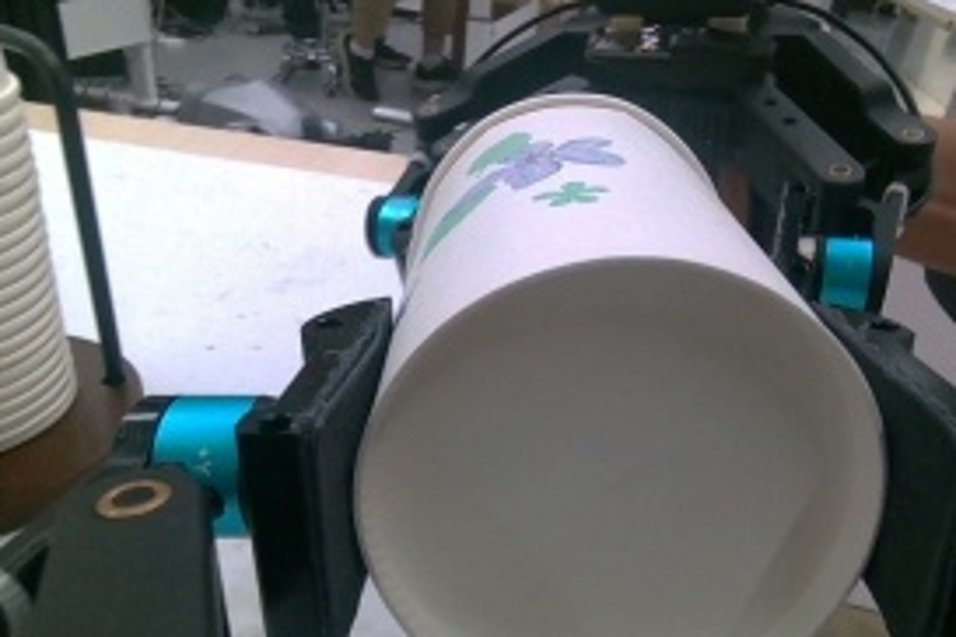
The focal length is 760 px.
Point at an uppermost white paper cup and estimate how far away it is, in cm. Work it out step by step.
Position in the image: (618, 477)
Opposite edges: (378, 588), (780, 277)
Size in pixels = √((780 - 378)² + (588 - 277)²) = 508 px
Actual size ≈ 5.3 cm
Depth = focal length · actual size / size in pixels = 760 · 5.3 / 508 = 7.9 cm
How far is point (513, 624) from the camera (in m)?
0.083
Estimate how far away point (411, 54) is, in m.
3.344
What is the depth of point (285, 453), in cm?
7.3
